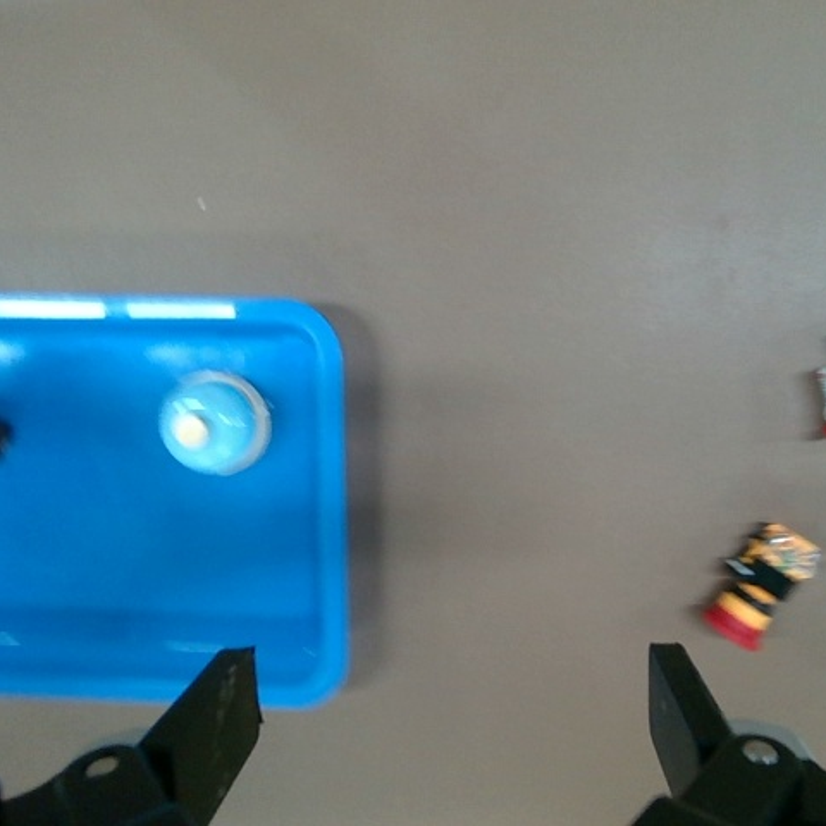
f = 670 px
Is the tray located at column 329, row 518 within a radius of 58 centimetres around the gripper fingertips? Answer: yes
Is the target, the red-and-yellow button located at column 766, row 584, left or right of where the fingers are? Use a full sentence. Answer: To center on the red-and-yellow button located at column 766, row 584, the arm must translate right.
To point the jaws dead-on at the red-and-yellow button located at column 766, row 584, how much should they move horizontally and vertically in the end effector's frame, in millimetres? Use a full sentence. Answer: The in-plane displacement from the gripper axis to the red-and-yellow button located at column 766, row 584 amounts to 178 millimetres right and 71 millimetres down.
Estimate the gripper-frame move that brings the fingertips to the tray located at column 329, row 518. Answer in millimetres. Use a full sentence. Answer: The fingertips will meet the tray located at column 329, row 518 after a gripper-frame move of 90 millimetres left, 33 millimetres down and 248 millimetres forward.
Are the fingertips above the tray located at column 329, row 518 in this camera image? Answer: No.
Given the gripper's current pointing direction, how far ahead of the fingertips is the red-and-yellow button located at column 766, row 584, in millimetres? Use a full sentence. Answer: Depth-wise, along the approach, the red-and-yellow button located at column 766, row 584 lies in front of the fingers by 233 millimetres.
